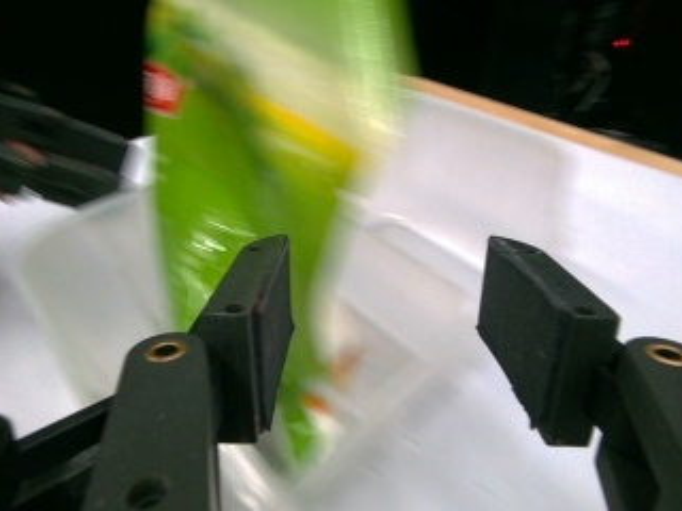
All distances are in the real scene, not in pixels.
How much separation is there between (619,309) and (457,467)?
14.0cm

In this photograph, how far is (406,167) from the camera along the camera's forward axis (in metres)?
0.31

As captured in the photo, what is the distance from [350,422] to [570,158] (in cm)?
30.5

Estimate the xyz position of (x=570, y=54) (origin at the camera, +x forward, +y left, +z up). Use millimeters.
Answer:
(1486, -745, 655)

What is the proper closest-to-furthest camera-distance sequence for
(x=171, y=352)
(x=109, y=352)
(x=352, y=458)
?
(x=171, y=352) < (x=352, y=458) < (x=109, y=352)

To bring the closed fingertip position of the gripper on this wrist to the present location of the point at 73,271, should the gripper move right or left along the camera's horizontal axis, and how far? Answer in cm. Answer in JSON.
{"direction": "left", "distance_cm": 12.9}

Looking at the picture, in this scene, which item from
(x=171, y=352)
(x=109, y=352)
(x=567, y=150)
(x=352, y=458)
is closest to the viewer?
(x=171, y=352)

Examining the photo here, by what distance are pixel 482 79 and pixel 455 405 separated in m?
1.32

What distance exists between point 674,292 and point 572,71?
1.57m

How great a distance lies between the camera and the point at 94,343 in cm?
22.6

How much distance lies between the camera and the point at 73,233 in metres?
0.20

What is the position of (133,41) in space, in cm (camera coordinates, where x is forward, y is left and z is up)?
(85.4, 38.3, 39.6)

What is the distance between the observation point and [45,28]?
770 millimetres

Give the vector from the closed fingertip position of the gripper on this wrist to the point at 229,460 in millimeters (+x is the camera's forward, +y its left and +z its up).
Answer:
(94, 60, -85)

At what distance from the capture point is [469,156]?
271mm

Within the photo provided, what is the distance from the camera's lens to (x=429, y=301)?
0.28m

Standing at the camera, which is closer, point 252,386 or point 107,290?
point 252,386

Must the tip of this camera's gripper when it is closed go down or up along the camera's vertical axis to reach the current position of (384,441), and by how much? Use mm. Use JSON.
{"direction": "down", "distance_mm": 78}

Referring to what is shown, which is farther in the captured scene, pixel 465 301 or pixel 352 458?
pixel 465 301

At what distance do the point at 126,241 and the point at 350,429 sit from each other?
5.41 inches

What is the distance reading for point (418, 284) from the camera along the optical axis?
28.5 centimetres

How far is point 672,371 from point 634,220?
310mm

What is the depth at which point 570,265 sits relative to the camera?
0.29 metres

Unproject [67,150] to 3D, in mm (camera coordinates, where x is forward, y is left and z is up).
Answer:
(273, 161, 62)

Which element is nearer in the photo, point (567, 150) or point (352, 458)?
point (352, 458)

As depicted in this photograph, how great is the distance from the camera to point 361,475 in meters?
0.20

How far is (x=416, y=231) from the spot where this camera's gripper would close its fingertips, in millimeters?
215
